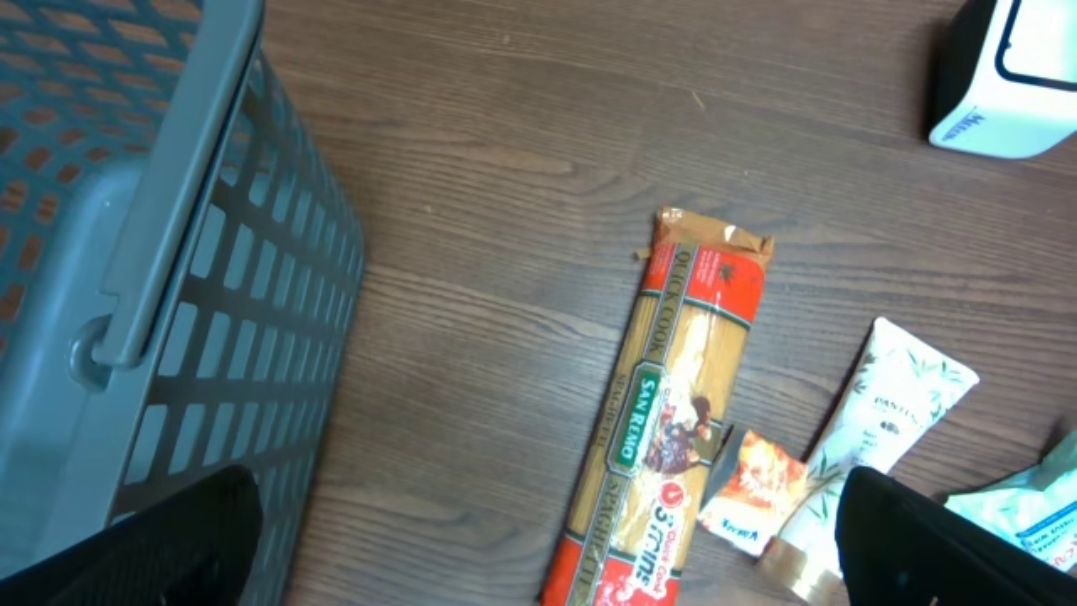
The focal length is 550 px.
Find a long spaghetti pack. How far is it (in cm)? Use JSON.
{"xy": [657, 440], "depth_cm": 37.2}
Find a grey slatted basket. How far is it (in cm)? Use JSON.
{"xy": [180, 234], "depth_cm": 15.9}
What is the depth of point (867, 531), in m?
0.085
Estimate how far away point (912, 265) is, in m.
0.431
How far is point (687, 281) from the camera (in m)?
0.395
